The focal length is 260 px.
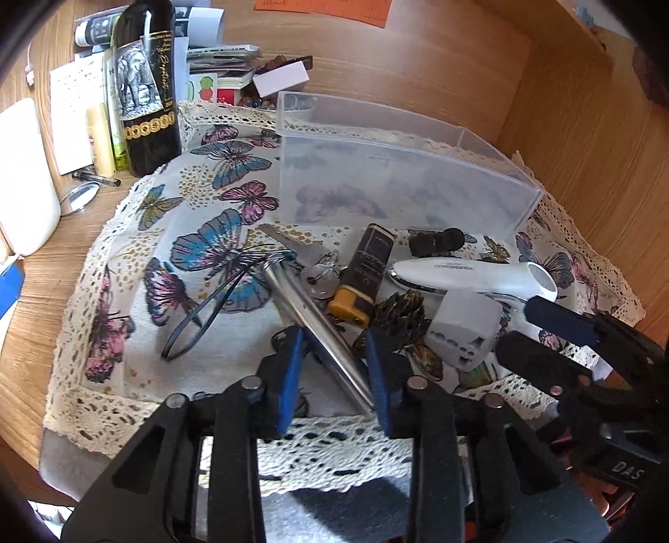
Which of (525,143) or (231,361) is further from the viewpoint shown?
(525,143)

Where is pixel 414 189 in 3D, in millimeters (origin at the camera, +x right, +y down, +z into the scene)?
(59, -59, 176)

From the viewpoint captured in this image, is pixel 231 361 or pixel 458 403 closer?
pixel 458 403

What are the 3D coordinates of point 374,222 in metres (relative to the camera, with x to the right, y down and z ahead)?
(0.031, -0.037, 0.199)

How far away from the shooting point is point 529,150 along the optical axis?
1.158 ft

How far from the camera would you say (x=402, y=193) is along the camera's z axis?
17.9 cm

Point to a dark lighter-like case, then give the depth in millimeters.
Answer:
(371, 259), 159 millimeters

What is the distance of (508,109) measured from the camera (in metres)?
0.377

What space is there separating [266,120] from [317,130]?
0.071m

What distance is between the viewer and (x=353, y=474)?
0.083m

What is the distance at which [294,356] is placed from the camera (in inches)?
3.81

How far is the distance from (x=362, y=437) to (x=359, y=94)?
0.457 metres

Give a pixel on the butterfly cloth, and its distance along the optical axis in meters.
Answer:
[137,259], 0.122 meters

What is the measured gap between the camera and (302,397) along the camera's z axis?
0.346 ft

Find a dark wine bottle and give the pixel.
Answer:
[146,88]

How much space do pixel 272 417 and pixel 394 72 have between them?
1.574 feet

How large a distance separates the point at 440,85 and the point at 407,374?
19.35 inches

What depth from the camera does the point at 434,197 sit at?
0.186 meters

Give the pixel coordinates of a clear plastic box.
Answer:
(389, 175)

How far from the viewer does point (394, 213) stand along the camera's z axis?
0.635 feet

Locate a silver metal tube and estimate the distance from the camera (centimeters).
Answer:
[317, 326], 12.3 centimeters

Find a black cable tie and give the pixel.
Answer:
[205,309]

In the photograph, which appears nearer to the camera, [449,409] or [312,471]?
[449,409]
